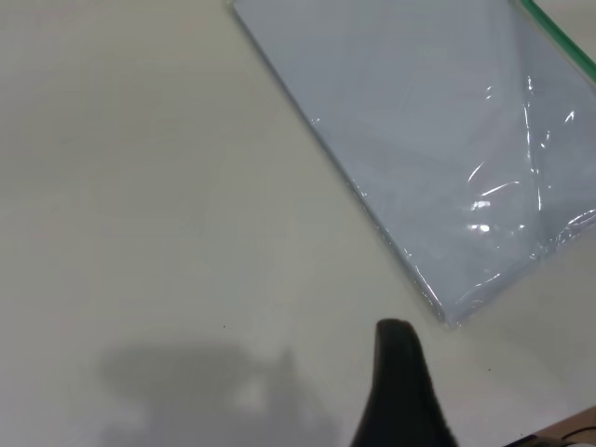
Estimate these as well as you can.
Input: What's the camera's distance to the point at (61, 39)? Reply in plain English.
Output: About 0.450 metres from the camera.
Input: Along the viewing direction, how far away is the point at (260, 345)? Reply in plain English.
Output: 0.423 metres, roughly.
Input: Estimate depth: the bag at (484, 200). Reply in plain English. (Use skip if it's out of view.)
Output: Roughly 0.467 metres.
